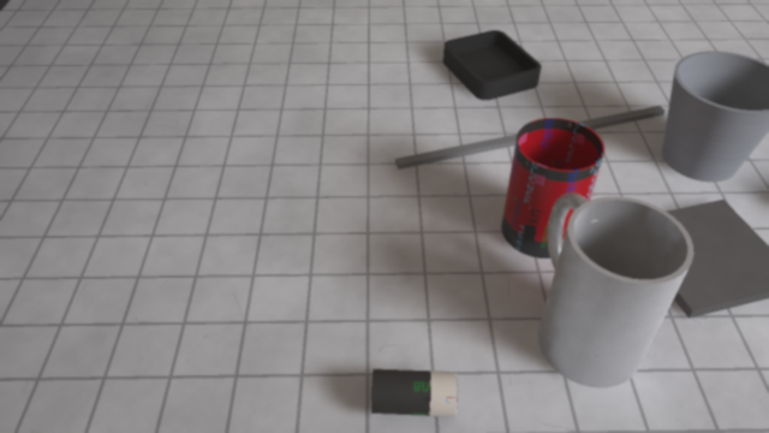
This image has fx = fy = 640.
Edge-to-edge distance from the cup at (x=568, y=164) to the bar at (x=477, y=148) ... 0.07m
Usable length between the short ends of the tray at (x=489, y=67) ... 0.08m
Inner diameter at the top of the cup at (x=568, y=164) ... 0.06m
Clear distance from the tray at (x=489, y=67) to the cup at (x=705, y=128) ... 0.13m
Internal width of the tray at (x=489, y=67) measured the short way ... 0.06m
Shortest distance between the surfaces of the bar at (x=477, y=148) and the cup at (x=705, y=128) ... 0.03m
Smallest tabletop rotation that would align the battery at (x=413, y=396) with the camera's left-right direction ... 3 deg
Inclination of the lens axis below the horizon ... 44 deg
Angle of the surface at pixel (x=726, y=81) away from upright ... 10 deg
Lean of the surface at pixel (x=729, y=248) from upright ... 90 deg
